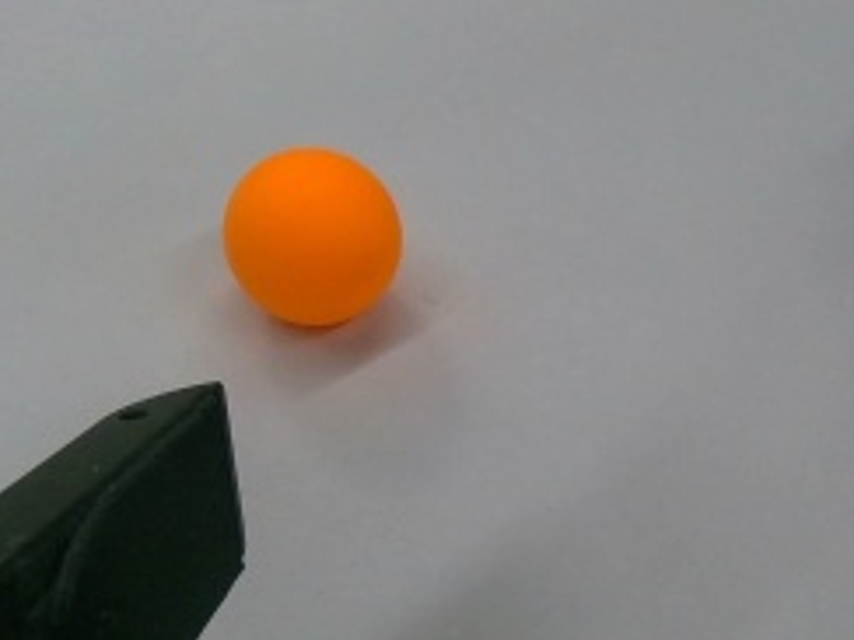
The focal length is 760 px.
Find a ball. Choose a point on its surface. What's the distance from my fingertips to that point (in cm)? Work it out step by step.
Where the fingertips would meet: pixel (600, 412), depth ≈ 11.2 cm
Ball: pixel (313, 236), depth ≈ 16.4 cm
Forward = object depth - fingertip depth = 16.4 - 11.2 = 5.2 cm
Right of the fingertips ≈ -5.7 cm
Down from the fingertips ≈ -3.7 cm
Total distance = √(forward² + right² + down²) = √(5.2² + (-5.7)² + (-3.7)²) = 8.6 cm
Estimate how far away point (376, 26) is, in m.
0.271
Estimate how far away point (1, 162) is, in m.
0.207
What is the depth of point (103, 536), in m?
0.066
